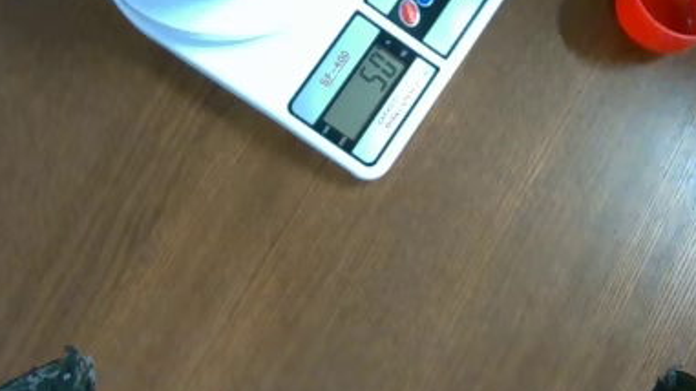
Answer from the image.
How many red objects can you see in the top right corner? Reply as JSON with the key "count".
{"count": 1}
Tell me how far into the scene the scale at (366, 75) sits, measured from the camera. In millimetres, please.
319
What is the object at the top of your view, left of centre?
It is a white digital kitchen scale.
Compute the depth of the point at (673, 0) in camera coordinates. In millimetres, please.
330
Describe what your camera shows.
A white digital scale with a small display sits on a brown wood-grain surface, with part of a red, rounded object at the top right and dark gripper tips at the bottom corners.
